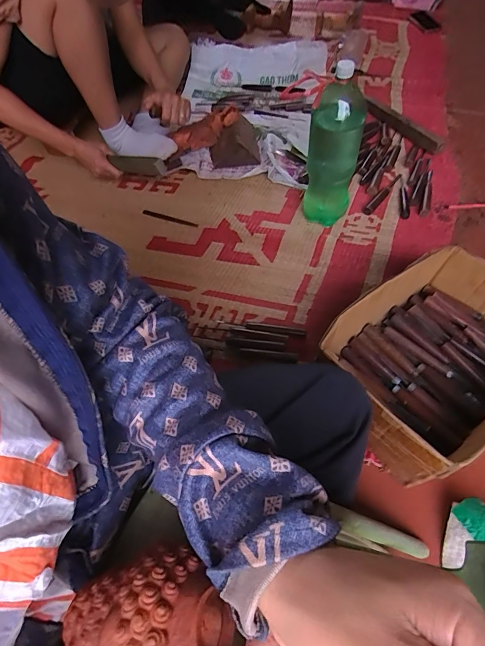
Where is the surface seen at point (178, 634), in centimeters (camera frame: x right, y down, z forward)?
(-3.6, 17.4, 20.5)

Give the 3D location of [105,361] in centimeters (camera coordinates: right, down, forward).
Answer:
(-9.4, 2.7, 25.4)

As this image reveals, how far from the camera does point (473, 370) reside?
59.7 centimetres

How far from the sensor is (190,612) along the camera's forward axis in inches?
8.39

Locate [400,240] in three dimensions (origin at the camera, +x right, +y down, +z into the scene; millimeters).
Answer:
(360, -188, 837)

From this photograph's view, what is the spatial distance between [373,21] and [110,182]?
1.109 metres

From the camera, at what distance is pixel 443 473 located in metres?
0.455

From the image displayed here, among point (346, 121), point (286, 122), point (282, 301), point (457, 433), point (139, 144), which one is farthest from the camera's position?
point (286, 122)

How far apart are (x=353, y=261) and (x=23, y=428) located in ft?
2.411

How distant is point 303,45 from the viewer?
3.644ft

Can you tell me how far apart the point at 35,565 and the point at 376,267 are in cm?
74.4

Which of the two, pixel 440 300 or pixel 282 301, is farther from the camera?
pixel 282 301

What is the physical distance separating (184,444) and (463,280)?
0.601 m

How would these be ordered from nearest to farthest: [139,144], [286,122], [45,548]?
[45,548], [139,144], [286,122]

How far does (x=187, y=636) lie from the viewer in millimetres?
204

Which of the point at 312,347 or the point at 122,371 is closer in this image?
the point at 122,371

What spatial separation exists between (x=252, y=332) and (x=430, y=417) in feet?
1.093

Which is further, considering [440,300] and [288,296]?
[288,296]

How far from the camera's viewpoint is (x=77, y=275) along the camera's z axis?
23.5 cm

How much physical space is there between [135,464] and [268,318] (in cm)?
44.9

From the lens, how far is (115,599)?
8.95 inches

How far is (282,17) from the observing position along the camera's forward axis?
1264 mm

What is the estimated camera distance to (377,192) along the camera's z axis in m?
0.884
